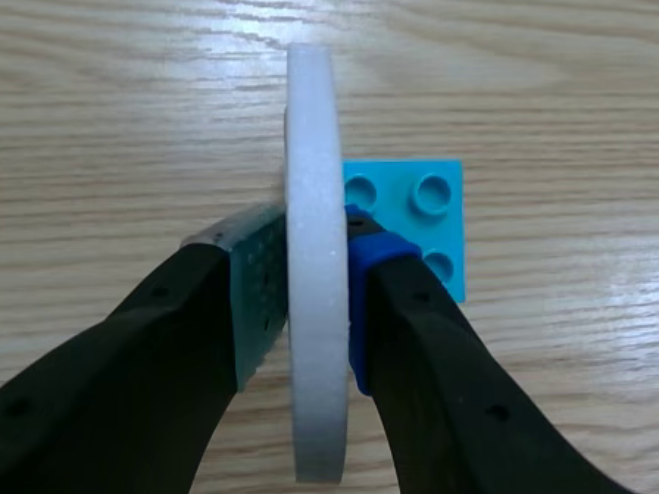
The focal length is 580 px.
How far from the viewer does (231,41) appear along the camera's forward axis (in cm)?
16.0

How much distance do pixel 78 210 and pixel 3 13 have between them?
0.055m

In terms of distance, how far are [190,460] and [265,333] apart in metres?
0.034

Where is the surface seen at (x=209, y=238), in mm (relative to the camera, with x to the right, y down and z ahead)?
(-22, -2, 106)

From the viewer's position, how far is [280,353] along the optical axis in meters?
0.158

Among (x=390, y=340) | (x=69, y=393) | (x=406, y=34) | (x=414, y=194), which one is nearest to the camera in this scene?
(x=69, y=393)

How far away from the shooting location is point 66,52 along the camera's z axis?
0.153 metres

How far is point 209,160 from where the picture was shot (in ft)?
0.518

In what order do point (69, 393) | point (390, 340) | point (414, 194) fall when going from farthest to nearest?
point (414, 194) → point (390, 340) → point (69, 393)

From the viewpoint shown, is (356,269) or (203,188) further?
(203,188)

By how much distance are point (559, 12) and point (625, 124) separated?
4.2 cm

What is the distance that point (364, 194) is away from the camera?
149 millimetres

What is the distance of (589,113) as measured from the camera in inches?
7.00

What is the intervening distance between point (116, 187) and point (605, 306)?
0.147 metres

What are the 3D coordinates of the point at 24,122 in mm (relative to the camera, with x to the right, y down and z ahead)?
(-79, -32, 151)

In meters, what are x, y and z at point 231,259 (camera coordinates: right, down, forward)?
(-0.017, 0.002, 0.103)

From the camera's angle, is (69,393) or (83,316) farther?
(83,316)

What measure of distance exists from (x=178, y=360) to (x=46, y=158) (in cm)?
9.2

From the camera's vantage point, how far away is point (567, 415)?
0.170 meters

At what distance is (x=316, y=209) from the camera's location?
0.080 meters

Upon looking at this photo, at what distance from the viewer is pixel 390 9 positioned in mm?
168

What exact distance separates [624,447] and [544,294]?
0.175 feet

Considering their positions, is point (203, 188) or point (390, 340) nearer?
point (390, 340)
